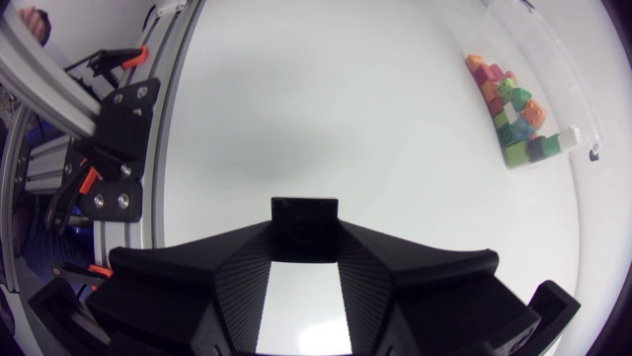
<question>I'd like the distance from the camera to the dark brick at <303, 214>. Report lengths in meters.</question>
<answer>0.104 m</answer>
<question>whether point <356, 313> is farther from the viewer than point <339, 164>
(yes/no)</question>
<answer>no</answer>
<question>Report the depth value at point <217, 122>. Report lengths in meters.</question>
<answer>0.233 m</answer>
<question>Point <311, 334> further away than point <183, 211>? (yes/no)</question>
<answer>no</answer>
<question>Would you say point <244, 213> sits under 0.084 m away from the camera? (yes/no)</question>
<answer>no</answer>
